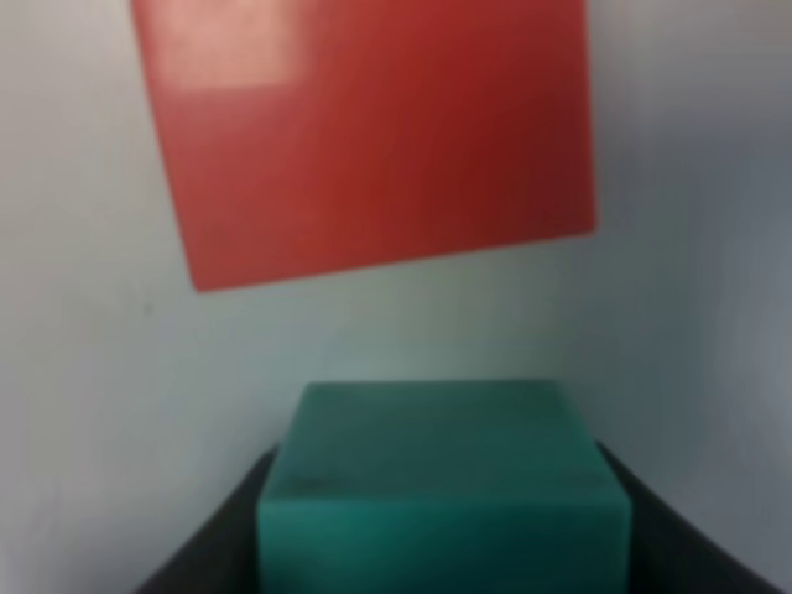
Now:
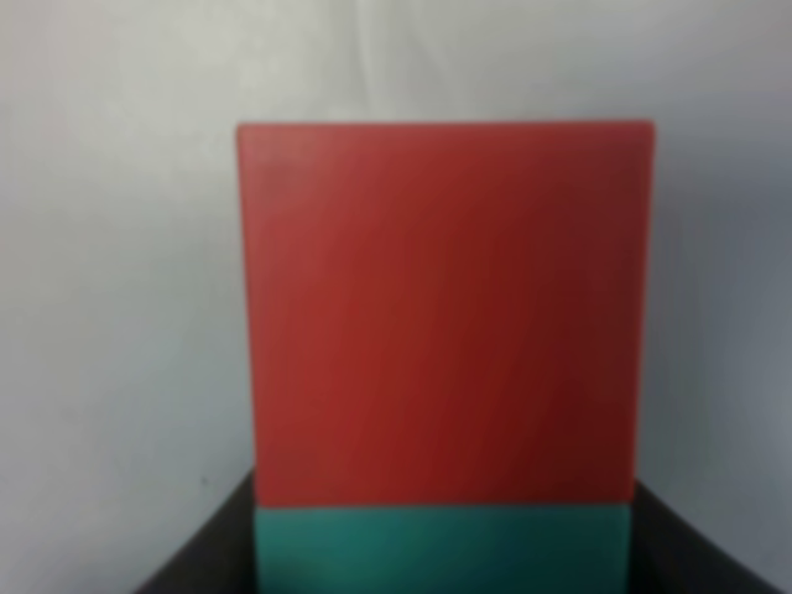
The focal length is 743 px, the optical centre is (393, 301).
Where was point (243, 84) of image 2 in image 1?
out of view
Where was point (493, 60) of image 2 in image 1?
out of view
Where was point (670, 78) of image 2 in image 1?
out of view
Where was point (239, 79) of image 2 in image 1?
out of view
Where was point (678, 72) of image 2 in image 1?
out of view
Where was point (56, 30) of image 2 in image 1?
out of view
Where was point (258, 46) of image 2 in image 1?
out of view
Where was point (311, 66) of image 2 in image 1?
out of view
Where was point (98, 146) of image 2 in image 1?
out of view
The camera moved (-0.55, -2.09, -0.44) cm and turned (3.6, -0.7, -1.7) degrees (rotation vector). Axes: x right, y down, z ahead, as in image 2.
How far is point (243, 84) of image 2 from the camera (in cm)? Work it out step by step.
Same point in image 1: out of view, so can't triangulate
Depth by eye: about 13.5 cm
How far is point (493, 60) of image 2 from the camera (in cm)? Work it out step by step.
Same point in image 1: out of view, so can't triangulate
Depth by eye: about 13.2 cm
